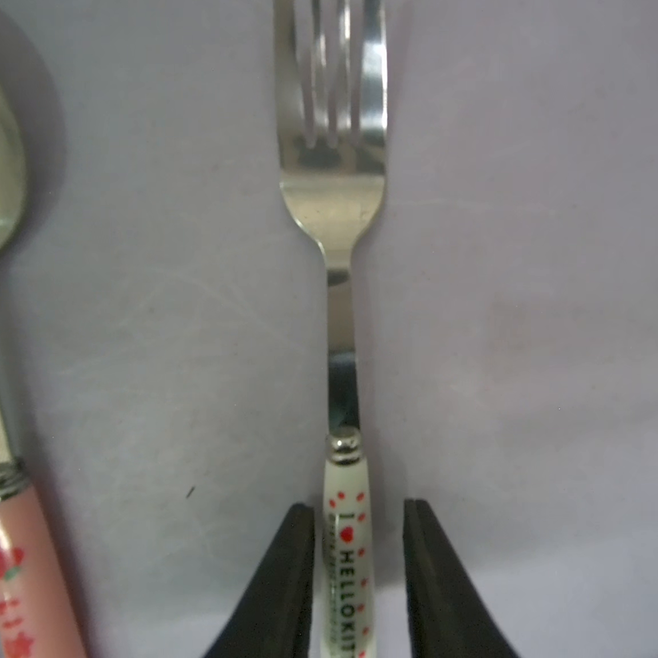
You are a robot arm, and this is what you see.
Q: Please report the distance between the fingertips and the matching fork at 333,120. In mm, please. Just the number.
A: 89
